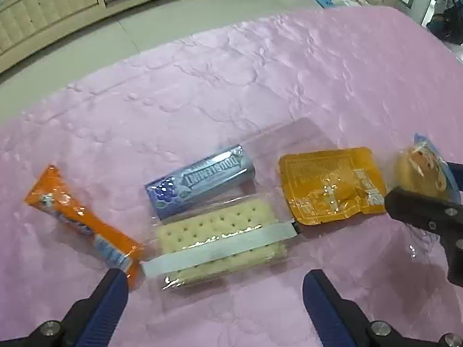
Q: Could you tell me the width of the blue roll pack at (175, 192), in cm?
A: 2.8 cm
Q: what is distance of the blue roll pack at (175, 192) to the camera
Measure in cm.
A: 19.2 cm
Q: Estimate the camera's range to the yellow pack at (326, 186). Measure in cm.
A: 20.4 cm
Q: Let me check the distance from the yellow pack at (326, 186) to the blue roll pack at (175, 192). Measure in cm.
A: 11.5 cm
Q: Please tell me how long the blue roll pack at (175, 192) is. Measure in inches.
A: 3.0 in
